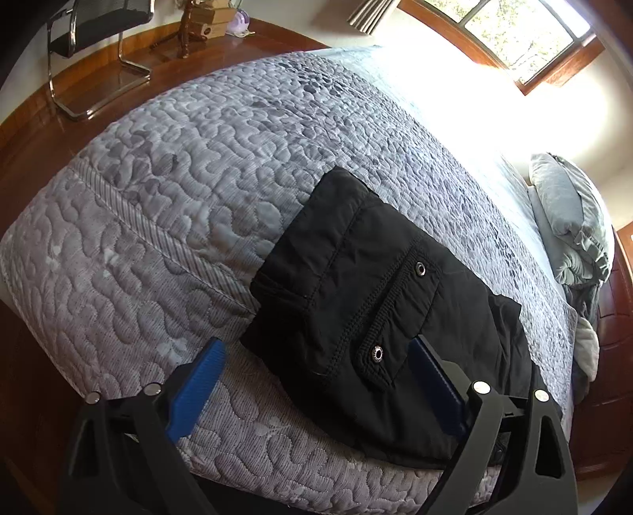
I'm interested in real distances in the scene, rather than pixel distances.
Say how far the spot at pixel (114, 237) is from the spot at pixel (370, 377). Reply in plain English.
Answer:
About 8.7 inches, straight-line.
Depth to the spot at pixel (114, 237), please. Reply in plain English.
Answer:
Its depth is about 5.6 inches.
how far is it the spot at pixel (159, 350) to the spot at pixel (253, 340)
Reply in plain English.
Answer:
My estimate is 2.7 inches.
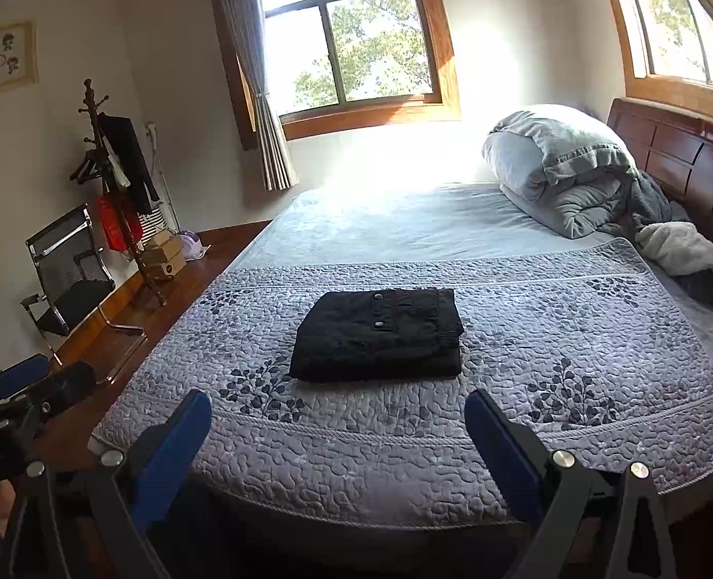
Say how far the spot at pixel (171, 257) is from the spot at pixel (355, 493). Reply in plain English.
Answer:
About 100.7 inches, straight-line.
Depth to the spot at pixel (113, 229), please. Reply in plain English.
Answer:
Its depth is about 69.0 inches.
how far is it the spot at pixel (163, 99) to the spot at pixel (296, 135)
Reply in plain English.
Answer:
My estimate is 52.8 inches.
